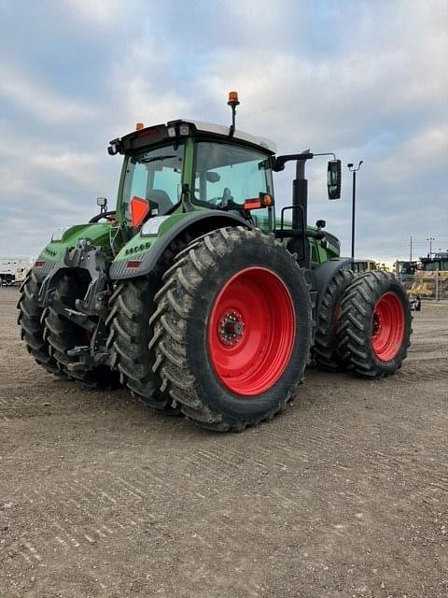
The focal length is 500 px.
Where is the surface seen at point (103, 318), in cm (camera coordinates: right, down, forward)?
(-97, 15, 397)

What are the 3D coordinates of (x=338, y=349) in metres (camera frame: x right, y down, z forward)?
(1.31, 0.58, 5.68)

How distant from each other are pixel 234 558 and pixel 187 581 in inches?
10.1

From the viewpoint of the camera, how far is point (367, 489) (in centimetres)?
288

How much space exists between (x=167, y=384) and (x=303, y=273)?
6.78 feet

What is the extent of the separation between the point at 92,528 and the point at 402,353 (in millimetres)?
4742

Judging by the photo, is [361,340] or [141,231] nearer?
[141,231]

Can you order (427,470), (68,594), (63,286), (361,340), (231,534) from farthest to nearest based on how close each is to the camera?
(361,340), (63,286), (427,470), (231,534), (68,594)

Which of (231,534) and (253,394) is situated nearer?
(231,534)

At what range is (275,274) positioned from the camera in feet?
14.0

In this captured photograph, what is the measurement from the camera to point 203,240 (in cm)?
379

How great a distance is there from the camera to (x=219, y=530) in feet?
7.96

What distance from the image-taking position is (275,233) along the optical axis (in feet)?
18.7

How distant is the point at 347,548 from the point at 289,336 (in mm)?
2328

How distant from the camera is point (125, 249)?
385 centimetres

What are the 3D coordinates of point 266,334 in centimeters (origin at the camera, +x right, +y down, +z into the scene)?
(39, 32, 459)

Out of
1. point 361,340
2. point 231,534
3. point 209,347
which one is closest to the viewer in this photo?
point 231,534

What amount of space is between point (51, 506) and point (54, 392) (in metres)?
2.47

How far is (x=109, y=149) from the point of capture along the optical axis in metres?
5.23

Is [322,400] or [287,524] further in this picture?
[322,400]

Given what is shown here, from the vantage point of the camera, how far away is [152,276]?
3.88m

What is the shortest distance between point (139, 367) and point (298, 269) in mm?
1705

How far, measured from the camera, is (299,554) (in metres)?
2.23
